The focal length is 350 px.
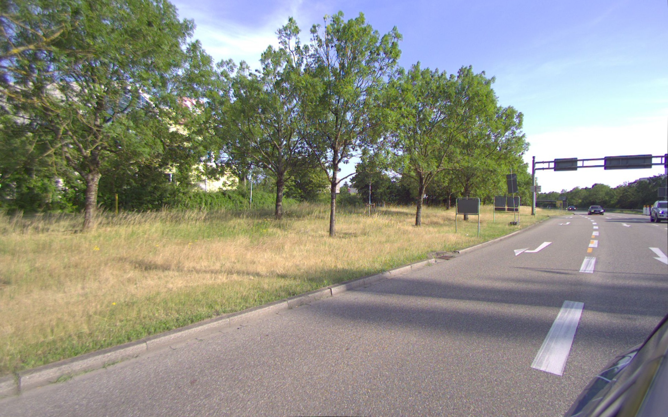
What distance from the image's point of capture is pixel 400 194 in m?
55.7

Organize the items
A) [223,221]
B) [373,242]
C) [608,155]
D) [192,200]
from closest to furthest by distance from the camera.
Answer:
1. [373,242]
2. [223,221]
3. [192,200]
4. [608,155]

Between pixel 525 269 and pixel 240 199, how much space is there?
28719 millimetres

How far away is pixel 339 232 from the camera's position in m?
16.4

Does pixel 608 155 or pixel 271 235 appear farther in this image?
pixel 608 155

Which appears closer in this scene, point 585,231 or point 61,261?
point 61,261

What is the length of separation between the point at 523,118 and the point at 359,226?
1746 centimetres

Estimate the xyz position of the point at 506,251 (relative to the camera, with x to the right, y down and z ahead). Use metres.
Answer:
(5.55, 1.41, 10.82)

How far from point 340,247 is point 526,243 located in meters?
7.60

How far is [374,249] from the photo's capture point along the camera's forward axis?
1001 centimetres

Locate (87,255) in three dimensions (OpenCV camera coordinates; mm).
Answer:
(-5849, 1194, 8330)

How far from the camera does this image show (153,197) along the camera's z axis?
92.4ft

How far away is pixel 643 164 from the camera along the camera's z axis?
127 ft

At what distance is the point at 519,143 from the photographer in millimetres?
25340

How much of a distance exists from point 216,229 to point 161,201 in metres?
16.6

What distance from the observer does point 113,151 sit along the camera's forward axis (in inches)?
539

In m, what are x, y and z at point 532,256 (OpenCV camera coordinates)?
(5.69, 1.40, 9.70)

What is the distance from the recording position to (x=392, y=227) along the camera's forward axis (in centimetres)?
1754

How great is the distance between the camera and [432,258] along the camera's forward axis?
360 inches

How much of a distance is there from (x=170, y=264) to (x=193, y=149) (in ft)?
19.2

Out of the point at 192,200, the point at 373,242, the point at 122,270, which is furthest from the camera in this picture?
the point at 192,200

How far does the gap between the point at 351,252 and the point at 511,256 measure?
4.59 meters

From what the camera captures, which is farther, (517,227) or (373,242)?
(517,227)
